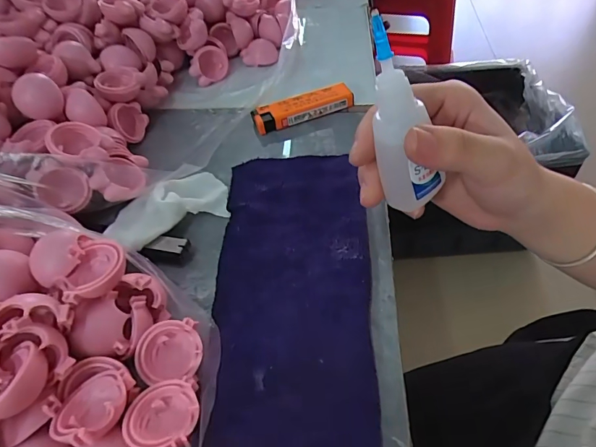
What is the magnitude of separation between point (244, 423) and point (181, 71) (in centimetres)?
30.9

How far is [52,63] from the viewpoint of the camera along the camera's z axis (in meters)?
0.302

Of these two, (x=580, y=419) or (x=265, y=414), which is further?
(x=580, y=419)

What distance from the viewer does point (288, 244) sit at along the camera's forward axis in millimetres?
246

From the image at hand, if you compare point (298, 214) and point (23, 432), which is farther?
point (298, 214)

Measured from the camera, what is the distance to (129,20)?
33.8 centimetres

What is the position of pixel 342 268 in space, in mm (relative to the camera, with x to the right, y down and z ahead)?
(26, 25, 232)

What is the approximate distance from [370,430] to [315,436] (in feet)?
0.078

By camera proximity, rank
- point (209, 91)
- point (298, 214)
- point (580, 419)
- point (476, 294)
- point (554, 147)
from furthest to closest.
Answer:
point (476, 294)
point (554, 147)
point (209, 91)
point (580, 419)
point (298, 214)

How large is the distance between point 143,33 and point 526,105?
1010 mm

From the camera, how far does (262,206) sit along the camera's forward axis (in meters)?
0.267

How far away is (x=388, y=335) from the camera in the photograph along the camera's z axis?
0.212 meters

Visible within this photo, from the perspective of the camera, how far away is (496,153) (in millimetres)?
184

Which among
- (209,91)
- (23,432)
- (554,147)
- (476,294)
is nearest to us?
(23,432)

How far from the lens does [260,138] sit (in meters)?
0.323

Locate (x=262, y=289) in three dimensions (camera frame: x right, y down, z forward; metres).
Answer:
(-0.018, 0.036, 0.228)

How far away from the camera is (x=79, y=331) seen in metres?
0.199

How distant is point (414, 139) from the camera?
6.76 inches

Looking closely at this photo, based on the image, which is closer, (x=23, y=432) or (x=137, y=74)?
(x=23, y=432)

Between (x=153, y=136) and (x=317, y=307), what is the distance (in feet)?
0.648

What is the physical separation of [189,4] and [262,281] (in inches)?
10.78

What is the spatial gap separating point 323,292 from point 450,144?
0.334ft

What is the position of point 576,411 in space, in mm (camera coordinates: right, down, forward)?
(207, 141, 293)
